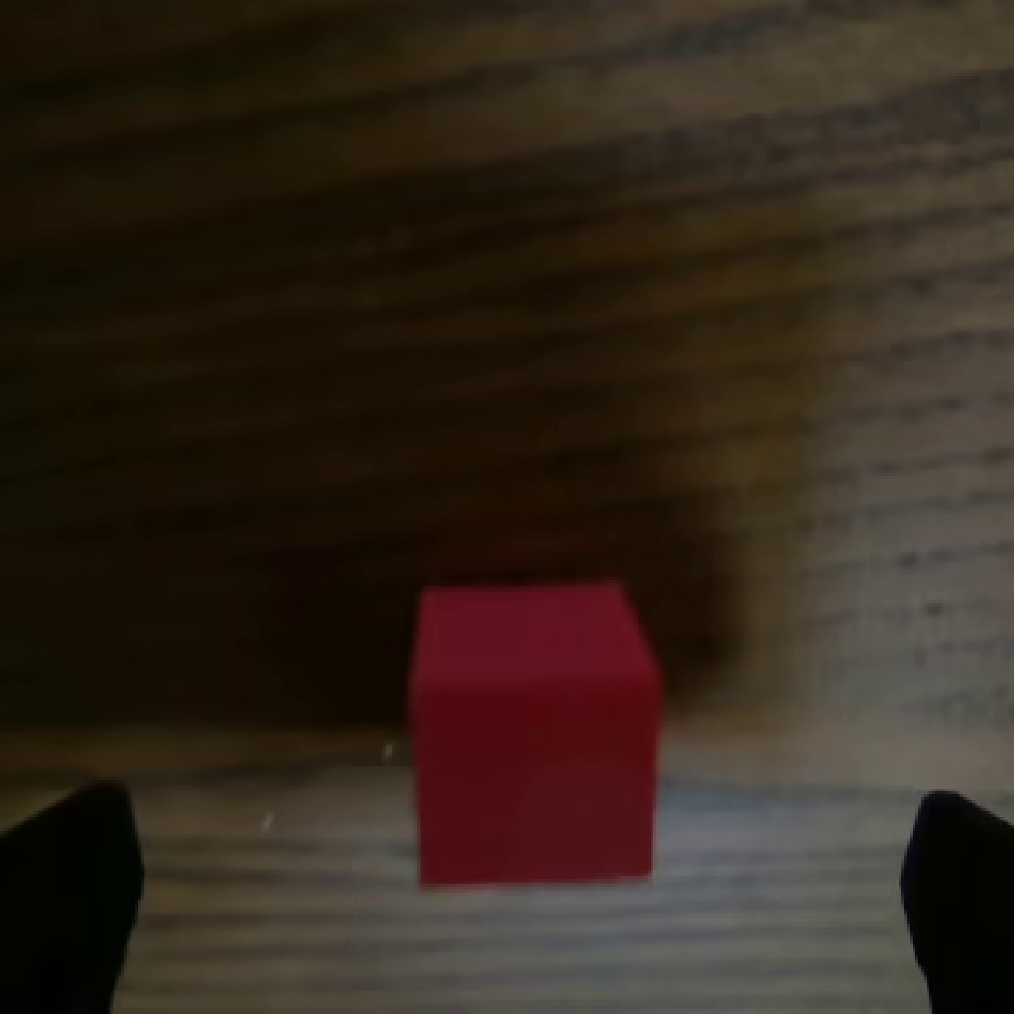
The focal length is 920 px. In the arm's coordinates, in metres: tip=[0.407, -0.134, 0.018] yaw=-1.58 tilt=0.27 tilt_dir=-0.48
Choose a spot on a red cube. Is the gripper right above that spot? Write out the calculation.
Red cube: at (530, 736)
Spot straight below the gripper: (511, 847)
Error right in the image ≈ 0.002 m
Error up in the image ≈ 0.014 m
Image right, in the arm's axes = (cos(yaw), sin(yaw)) = (cos(-1.58), sin(-1.58)) = (-0.009, -1.000)
Image up, in the arm's axes = (-sin(yaw), cos(yaw)) = (1.000, -0.009)
Move = error right × image right + error up × image up = 0.002 × (-0.009, -1.000) + 0.014 × (1.000, -0.009) = (0.014, -0.002) m
Goal = tip + move = (0.407, -0.134) + (0.014, -0.002) = (0.421, -0.136) m
Length of the move = √(0.014² + (-0.002)²) = 0.014 m
Lined up (within 0.02 m)? 0.014 < 0.02, so yes
